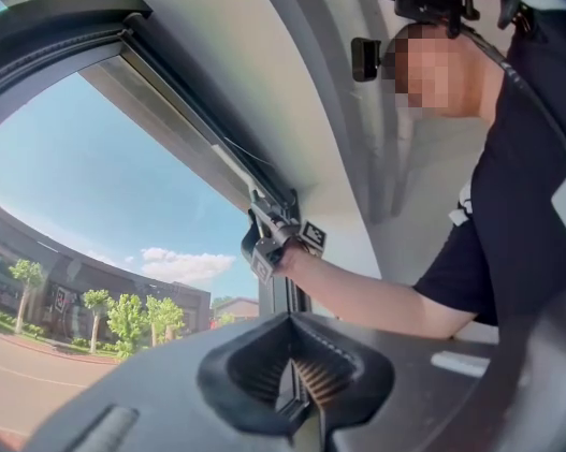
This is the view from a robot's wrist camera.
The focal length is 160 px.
(1) From the camera's point of view, how much farther is point 354,95 than point 302,365?
Solution: 50.2 cm
(2) From the camera's point of view, how much farther is point 418,238 than point 218,132?
Solution: 84.5 cm
(3) From the camera's point of view, how much farther is point 378,195 than point 151,108?
Solution: 84.7 cm
